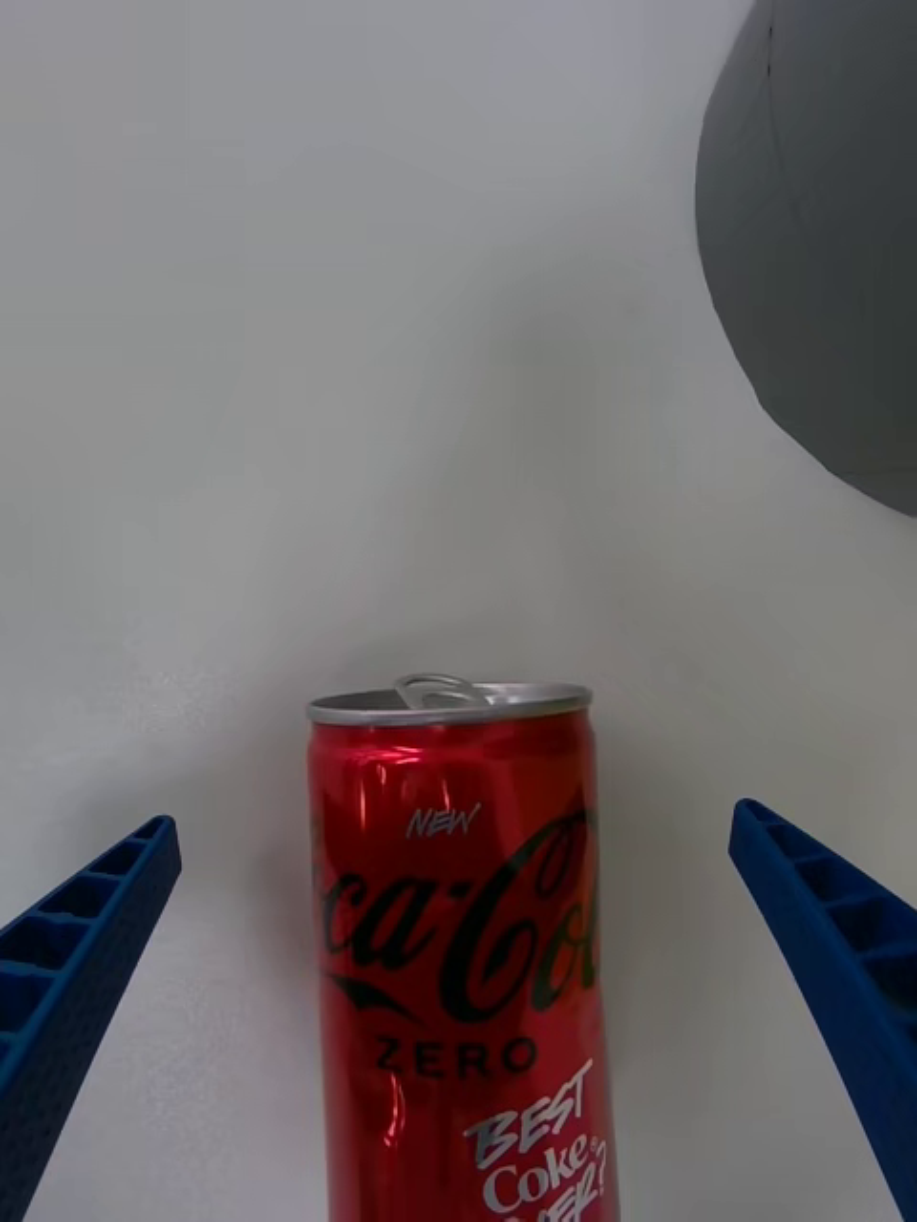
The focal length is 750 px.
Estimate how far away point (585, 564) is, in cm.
17.2
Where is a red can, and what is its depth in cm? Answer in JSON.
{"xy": [459, 917], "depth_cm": 11.2}
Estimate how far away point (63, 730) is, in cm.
15.4
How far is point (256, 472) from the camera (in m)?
0.162
